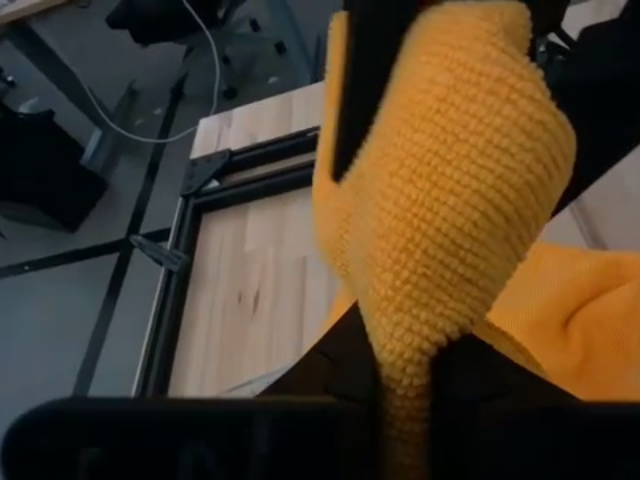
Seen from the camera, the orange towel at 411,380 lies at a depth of 2.8 in.
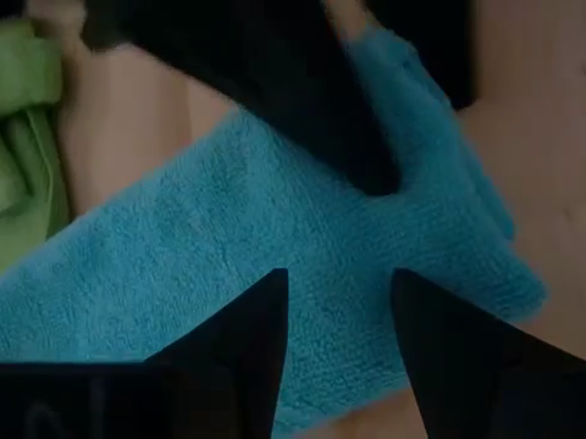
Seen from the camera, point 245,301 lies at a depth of 3.3 in.
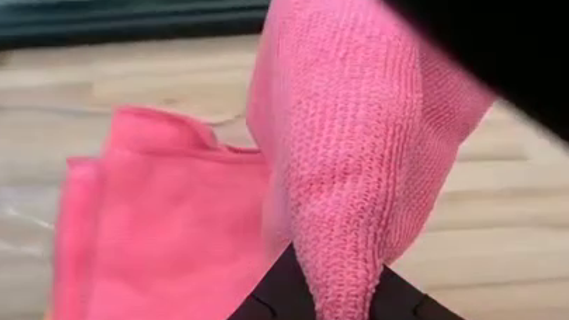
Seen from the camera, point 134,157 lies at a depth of 8.1 in.
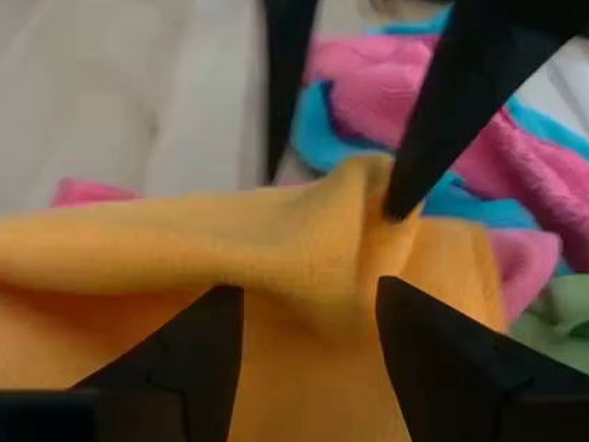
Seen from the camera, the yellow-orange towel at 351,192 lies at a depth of 4.7 in.
